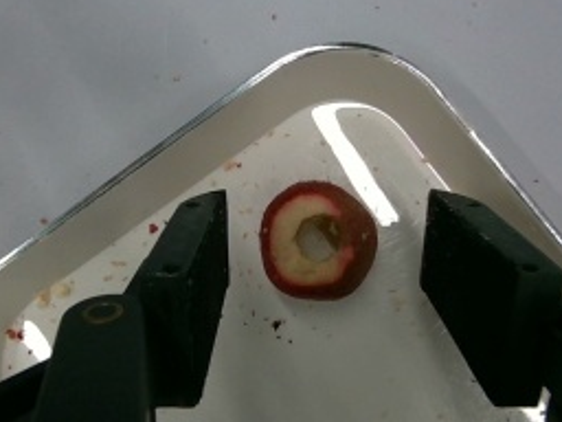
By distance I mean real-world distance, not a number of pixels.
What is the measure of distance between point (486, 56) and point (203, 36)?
0.083m

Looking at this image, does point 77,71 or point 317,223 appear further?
point 77,71

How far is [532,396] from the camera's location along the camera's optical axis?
0.237 feet

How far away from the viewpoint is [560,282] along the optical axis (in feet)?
0.216

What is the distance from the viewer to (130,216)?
0.440ft

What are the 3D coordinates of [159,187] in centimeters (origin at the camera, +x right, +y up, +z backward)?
(-3.3, 0.6, -13.1)

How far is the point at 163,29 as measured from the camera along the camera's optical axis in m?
0.145

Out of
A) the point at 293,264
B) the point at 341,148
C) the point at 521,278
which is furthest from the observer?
the point at 341,148

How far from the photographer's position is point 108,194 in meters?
0.123

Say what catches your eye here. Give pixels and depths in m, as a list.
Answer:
- red fruit slice (319, 238): 0.114 m

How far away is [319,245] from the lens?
113 mm

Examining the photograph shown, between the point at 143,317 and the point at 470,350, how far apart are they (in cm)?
5.4

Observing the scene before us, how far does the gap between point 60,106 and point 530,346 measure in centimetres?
14.0

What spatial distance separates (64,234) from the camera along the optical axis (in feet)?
0.410

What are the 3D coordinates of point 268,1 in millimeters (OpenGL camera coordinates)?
(-4, 64, -142)

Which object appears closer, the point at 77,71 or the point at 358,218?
the point at 358,218

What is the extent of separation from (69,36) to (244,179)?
0.075m

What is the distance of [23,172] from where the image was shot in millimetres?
146
